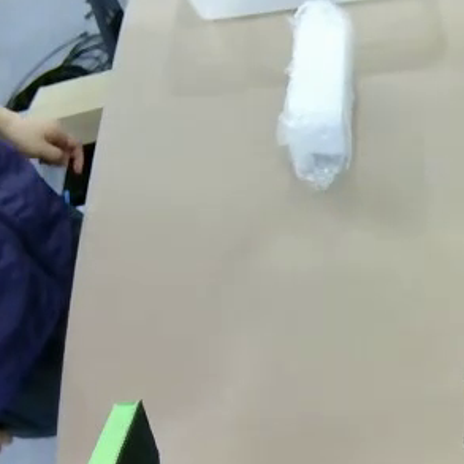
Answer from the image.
### I'm about to grab the loose wrapped clock. How wide is it (mm)?
About 67 millimetres

